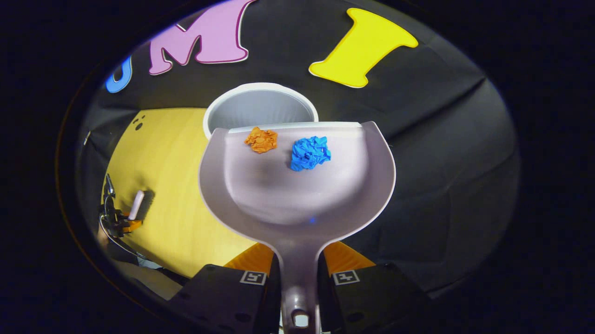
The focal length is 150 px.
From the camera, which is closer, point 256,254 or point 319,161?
point 256,254

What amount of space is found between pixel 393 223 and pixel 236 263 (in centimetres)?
62.7

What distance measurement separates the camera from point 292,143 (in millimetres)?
180

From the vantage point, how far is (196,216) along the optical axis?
27.7cm

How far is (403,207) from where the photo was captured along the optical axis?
0.47 meters

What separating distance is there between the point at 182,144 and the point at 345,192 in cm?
33.1

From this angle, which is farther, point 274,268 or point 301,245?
point 301,245

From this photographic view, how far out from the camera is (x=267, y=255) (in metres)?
0.10

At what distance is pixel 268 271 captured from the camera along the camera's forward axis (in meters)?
0.07

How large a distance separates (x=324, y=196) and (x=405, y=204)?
504 mm

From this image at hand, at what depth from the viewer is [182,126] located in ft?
0.84

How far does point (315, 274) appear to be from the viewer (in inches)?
3.11

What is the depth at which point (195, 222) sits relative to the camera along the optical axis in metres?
0.28

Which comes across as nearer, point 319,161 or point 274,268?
point 274,268

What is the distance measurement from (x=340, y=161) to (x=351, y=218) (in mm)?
79

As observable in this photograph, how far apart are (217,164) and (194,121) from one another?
0.21 meters

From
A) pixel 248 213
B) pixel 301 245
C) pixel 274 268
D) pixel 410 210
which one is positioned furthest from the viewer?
pixel 410 210

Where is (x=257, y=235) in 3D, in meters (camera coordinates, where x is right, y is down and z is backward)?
(-0.037, 0.068, -0.120)

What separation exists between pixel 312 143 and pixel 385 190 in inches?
4.00

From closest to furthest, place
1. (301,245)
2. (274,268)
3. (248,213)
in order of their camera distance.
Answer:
(274,268) → (301,245) → (248,213)

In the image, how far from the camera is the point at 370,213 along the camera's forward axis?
0.414 ft

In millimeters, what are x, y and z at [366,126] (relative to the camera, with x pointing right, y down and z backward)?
(95, -69, -181)

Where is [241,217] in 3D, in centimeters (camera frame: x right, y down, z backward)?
(-6.0, 5.7, -14.2)
